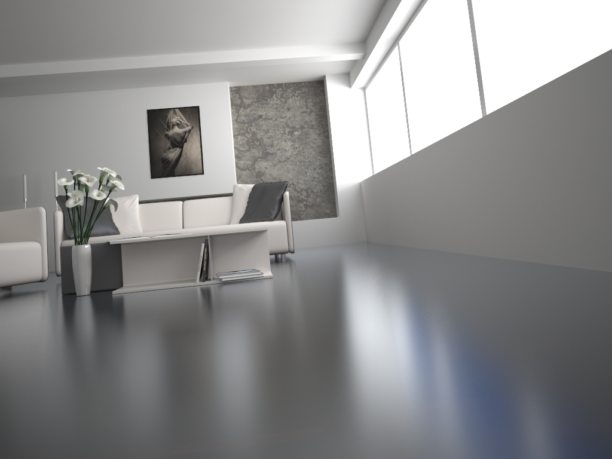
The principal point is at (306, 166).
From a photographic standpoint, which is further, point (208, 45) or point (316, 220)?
point (316, 220)

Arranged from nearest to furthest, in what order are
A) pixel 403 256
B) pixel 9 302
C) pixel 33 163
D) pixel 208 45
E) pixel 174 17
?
1. pixel 9 302
2. pixel 403 256
3. pixel 174 17
4. pixel 208 45
5. pixel 33 163

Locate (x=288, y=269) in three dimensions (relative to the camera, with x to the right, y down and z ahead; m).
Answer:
(-0.13, 0.75, 3.86)

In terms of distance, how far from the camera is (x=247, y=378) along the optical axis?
108cm

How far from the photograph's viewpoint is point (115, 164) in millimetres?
7457

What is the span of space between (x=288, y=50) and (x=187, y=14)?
5.10ft

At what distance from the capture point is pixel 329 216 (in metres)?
7.86

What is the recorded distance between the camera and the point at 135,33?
5603 mm

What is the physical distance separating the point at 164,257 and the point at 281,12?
2999 millimetres

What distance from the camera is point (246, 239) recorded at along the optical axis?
3568mm

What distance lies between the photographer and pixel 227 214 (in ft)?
18.6

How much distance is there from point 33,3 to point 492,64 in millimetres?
3961

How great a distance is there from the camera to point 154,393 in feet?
3.40

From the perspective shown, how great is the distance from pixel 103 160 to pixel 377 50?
4.13 metres

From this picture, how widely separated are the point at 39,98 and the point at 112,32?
267cm

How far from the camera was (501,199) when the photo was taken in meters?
3.11

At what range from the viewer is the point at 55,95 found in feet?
24.6

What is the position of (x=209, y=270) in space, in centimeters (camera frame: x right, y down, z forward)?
(-65, 70, 352)

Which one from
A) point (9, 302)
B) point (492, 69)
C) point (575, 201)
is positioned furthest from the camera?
point (492, 69)

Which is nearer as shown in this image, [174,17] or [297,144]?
[174,17]

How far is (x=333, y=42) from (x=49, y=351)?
5429 millimetres

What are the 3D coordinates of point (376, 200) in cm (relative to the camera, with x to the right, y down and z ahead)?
(89, 43, 663)
